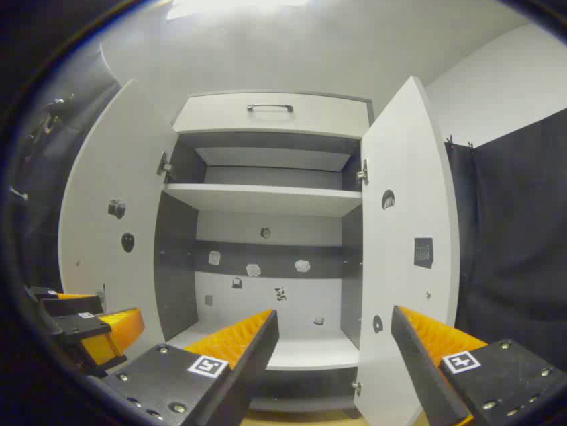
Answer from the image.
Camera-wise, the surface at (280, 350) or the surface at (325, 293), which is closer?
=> The surface at (280, 350).
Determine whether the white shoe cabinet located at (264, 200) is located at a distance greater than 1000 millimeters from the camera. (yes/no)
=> No.
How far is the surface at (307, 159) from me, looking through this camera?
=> 659 millimeters.
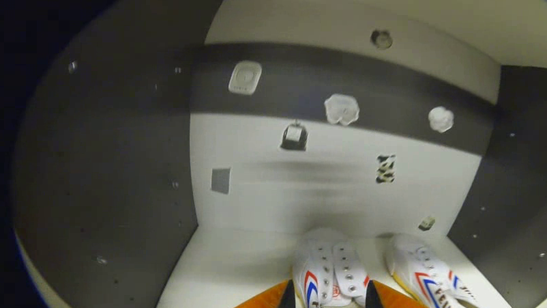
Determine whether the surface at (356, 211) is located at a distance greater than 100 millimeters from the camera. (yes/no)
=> Yes.
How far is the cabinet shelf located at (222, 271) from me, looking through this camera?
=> 241 millimeters.
